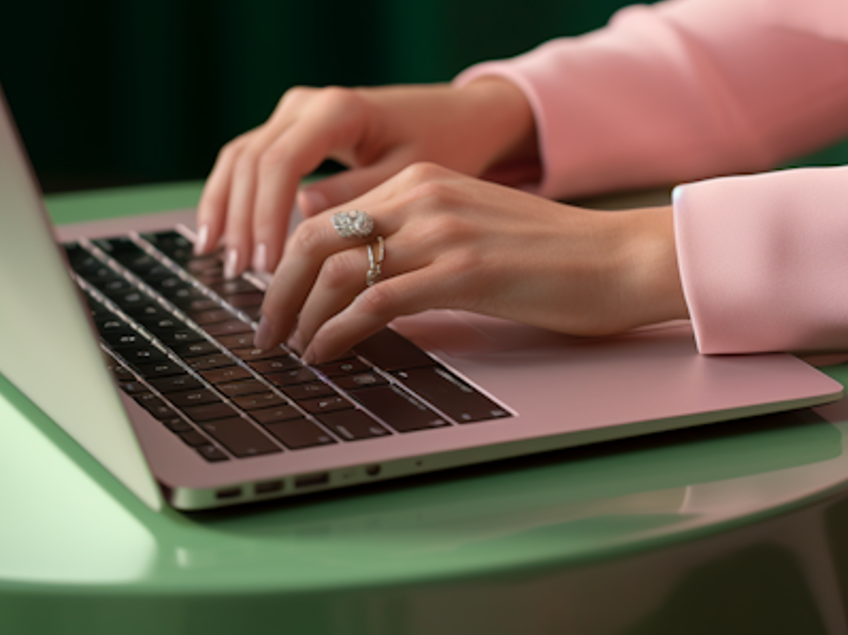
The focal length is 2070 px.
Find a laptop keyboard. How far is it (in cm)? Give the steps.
Pixel: (241, 380)
Opposite edges: (71, 269), (510, 414)
Span in pixels = sqrt((510 - 71)**2 + (414 - 269)**2) = 462 px
Actual span ~ 18.5 cm
Distance from the camera = focal length * actual span / span in pixels = 2070 * 18.5 / 462 = 82.9 cm
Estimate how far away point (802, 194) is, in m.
0.87
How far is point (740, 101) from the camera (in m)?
1.19
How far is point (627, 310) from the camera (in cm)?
86.9
